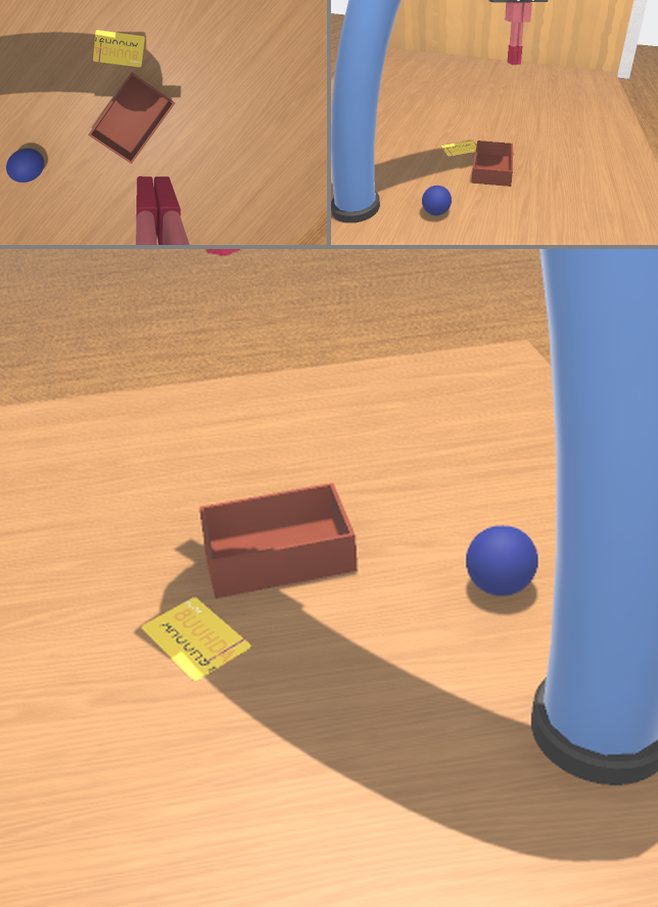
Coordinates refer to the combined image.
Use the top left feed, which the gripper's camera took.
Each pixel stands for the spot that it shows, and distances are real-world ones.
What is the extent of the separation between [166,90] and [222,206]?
0.822 ft

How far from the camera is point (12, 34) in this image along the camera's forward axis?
1.136 feet

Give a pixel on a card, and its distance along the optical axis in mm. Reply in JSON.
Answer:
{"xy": [118, 48], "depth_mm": 369}

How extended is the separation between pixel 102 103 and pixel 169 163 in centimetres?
16.9

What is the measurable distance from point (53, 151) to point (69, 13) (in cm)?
24.7

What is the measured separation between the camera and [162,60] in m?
0.381

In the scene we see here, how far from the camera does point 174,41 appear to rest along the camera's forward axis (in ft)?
1.240

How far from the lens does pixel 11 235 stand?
40.8cm

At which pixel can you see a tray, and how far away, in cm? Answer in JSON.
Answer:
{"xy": [131, 118], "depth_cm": 39.1}

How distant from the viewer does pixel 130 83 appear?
379 millimetres

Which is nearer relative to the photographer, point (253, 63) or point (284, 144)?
point (253, 63)

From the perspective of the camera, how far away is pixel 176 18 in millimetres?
372

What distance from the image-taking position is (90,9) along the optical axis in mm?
353

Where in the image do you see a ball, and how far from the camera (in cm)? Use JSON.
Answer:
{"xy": [25, 165], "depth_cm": 33.5}

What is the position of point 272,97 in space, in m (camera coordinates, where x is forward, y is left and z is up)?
(0.415, -0.199, 0.047)

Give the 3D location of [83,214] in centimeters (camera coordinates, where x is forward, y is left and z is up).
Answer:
(41.6, 15.4, -17.6)

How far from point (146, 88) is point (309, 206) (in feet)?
1.292

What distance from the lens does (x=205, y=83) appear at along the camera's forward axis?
1.303 feet
